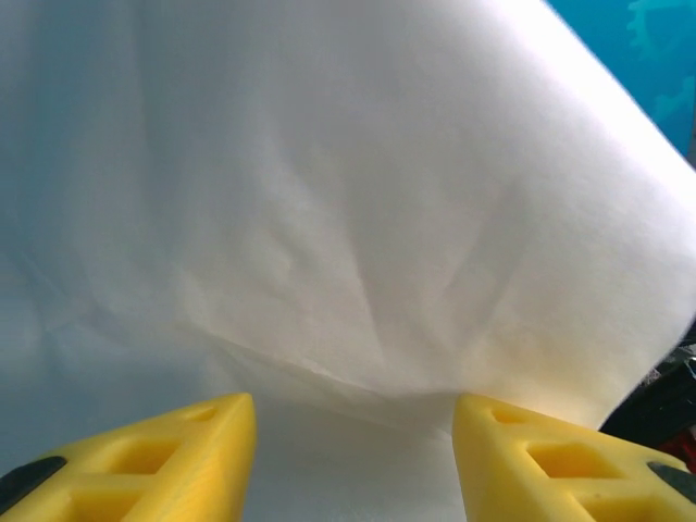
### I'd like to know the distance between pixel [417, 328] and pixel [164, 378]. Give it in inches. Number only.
2.7

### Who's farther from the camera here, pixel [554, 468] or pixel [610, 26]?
pixel [610, 26]

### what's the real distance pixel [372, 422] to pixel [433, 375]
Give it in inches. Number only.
0.8

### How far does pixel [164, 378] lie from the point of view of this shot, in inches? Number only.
4.5

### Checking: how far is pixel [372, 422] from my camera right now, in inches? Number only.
4.1

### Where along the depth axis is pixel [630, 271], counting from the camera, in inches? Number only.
3.4

